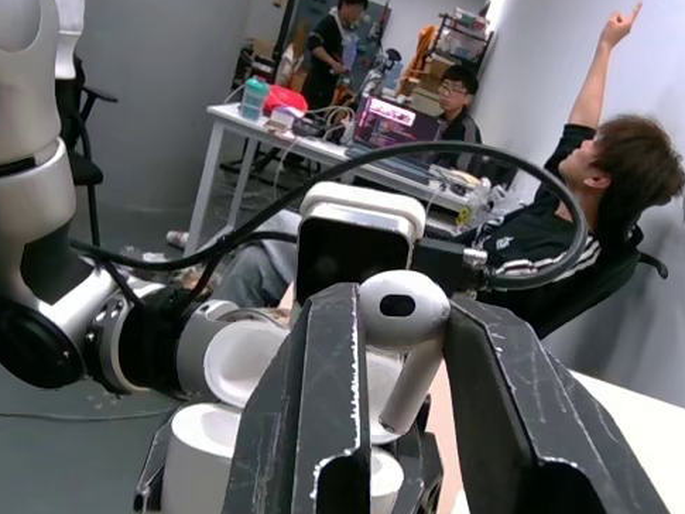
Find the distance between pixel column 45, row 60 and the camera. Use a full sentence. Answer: From the lens, pixel column 45, row 60 is about 10.3 in away.
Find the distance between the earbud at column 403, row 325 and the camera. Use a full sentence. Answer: From the lens, the earbud at column 403, row 325 is about 3.8 in away.
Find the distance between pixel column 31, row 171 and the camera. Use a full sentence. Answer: From the lens, pixel column 31, row 171 is about 10.8 in away.
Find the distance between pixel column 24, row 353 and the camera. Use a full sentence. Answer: From the lens, pixel column 24, row 353 is about 12.3 in away.
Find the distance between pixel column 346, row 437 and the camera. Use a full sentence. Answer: From the lens, pixel column 346, row 437 is about 2.4 in away.
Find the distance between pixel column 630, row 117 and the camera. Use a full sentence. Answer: From the lens, pixel column 630, row 117 is about 44.6 in away.
